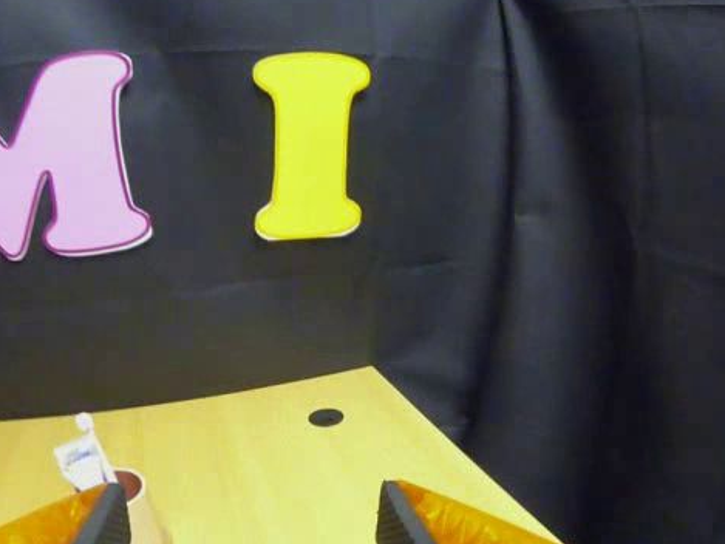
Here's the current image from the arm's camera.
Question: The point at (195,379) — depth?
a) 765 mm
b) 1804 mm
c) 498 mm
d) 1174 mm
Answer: a

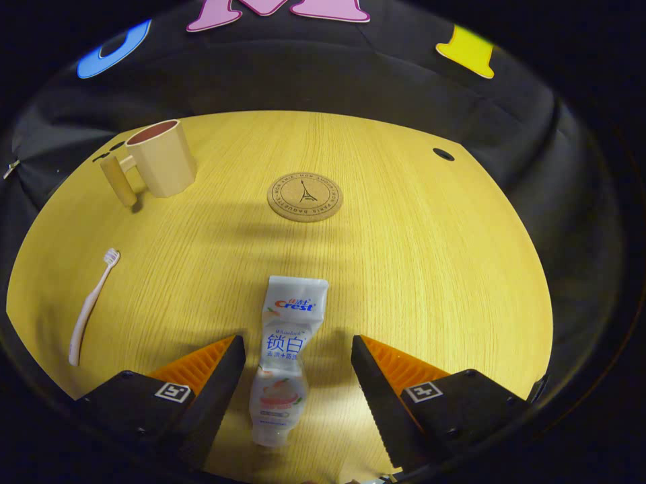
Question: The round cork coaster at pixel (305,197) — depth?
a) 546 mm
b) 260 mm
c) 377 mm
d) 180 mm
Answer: b

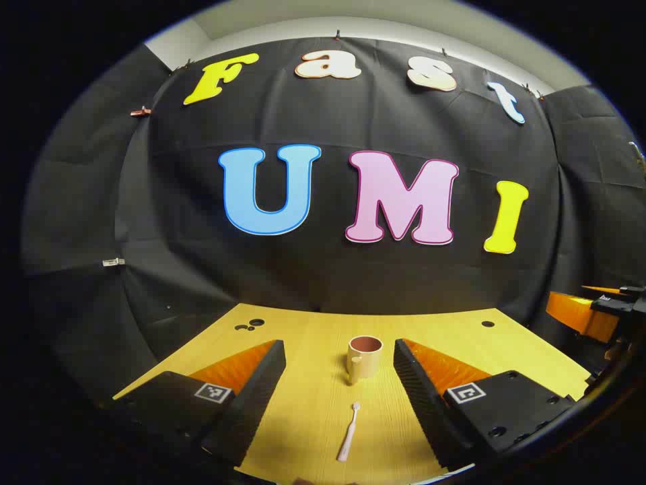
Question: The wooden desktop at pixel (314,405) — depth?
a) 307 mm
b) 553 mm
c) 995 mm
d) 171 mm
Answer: a

